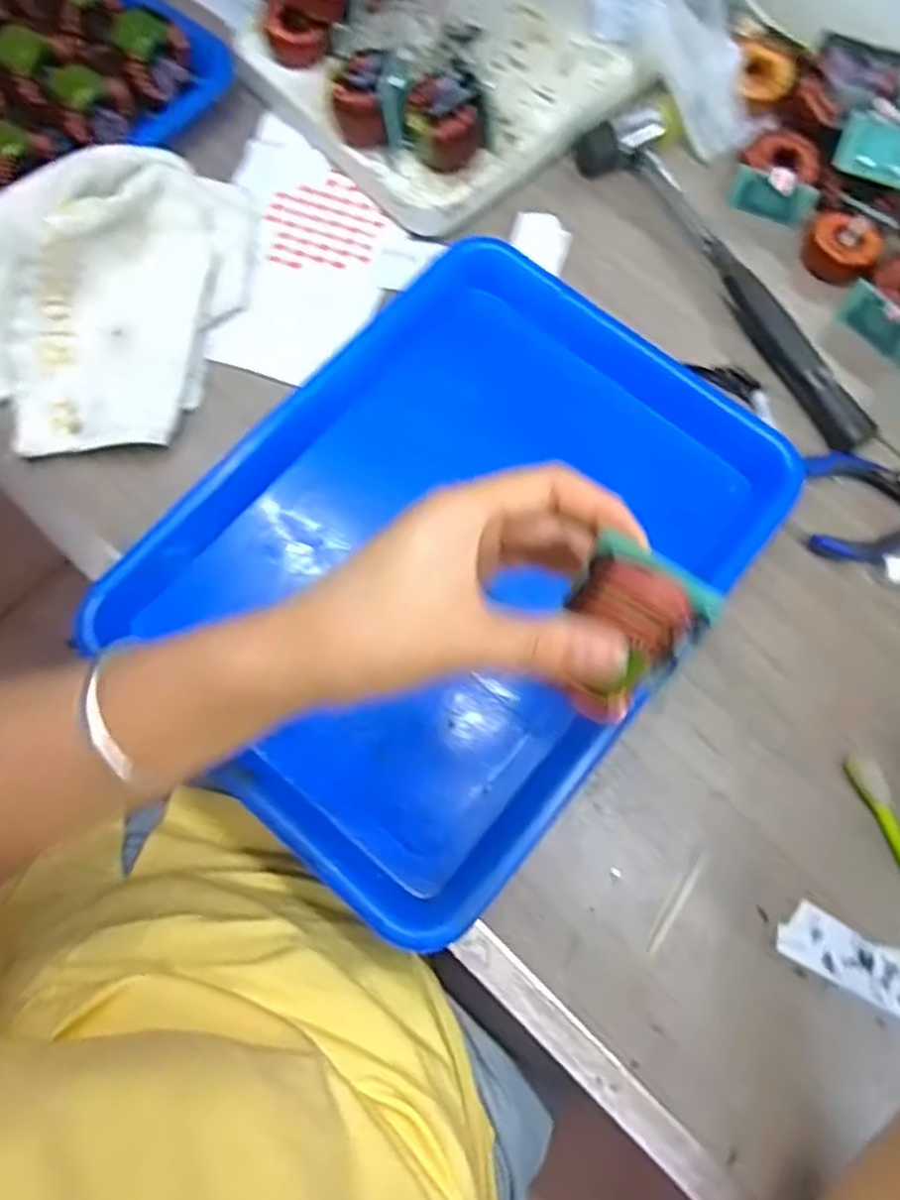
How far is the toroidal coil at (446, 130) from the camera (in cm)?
43.3
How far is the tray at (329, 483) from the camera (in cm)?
38.8
